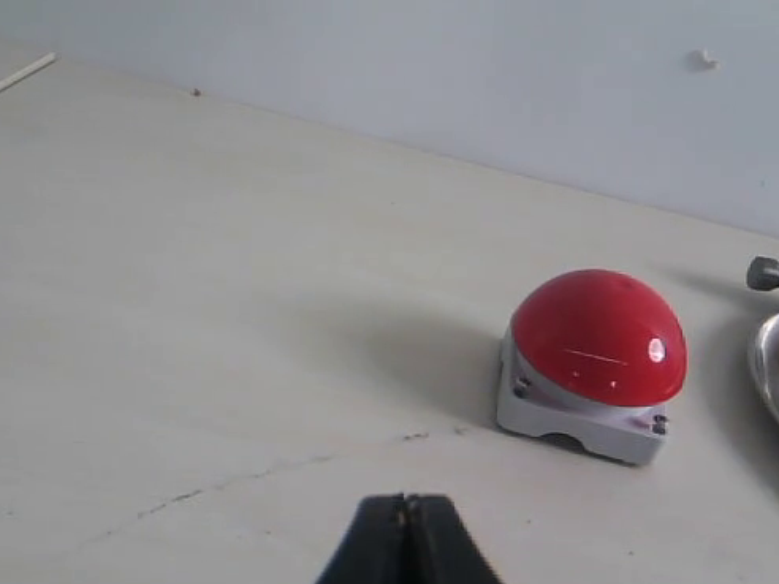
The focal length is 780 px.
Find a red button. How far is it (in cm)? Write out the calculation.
Position in the image: (596, 328)
Edge pixels: (515, 314), (686, 356)
Apparent size = √((686 - 515)² + (356 - 314)²) = 176 px
True size ≈ 8.7 cm
Depth = focal length × true size / apparent size = 780 × 8.7 / 176 = 38.6 cm
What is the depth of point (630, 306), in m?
0.39
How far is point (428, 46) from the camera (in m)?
0.63
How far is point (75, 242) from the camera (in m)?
0.47
